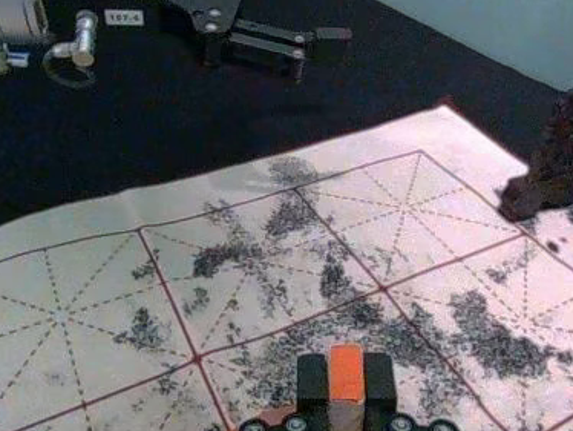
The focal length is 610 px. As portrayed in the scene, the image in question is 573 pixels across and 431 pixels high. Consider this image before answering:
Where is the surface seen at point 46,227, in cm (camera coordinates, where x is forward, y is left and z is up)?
(34.6, 13.5, -0.7)

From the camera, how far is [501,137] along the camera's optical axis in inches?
16.74

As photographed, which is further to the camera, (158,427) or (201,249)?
(201,249)

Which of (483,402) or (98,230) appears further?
(98,230)

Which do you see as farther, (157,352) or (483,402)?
(157,352)

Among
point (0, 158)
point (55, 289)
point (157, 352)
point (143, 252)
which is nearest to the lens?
point (157, 352)

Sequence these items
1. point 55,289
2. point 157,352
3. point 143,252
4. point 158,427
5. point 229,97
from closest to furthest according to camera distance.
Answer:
point 158,427, point 157,352, point 55,289, point 143,252, point 229,97

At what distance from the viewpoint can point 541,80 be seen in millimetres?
496

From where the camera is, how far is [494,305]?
0.973 feet

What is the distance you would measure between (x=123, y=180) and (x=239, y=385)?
0.569 feet

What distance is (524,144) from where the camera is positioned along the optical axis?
415mm

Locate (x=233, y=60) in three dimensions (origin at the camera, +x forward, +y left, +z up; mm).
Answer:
(286, 25, 74)

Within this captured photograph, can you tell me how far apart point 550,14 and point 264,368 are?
37.8cm

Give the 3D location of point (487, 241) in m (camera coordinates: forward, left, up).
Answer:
(0.335, -0.113, -0.015)

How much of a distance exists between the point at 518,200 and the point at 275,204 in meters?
0.142

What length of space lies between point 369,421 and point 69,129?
0.353m

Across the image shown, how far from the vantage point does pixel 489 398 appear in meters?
0.255

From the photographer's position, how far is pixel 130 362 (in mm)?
273

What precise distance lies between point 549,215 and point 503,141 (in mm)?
85

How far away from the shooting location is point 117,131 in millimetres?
430

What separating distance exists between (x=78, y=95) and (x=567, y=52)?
0.389 metres

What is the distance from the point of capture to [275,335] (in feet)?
0.934

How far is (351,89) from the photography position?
48.5cm
